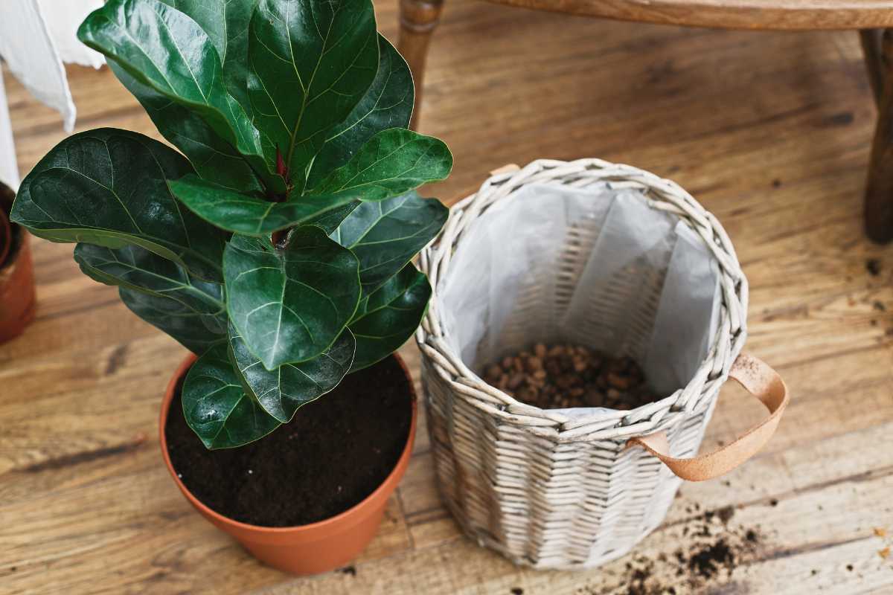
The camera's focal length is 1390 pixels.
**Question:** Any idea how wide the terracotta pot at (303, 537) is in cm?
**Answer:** 18.7 cm

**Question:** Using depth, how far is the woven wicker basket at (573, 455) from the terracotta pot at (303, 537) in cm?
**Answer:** 21.6 cm

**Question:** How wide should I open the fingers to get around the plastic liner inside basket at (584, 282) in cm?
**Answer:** 22.4 cm

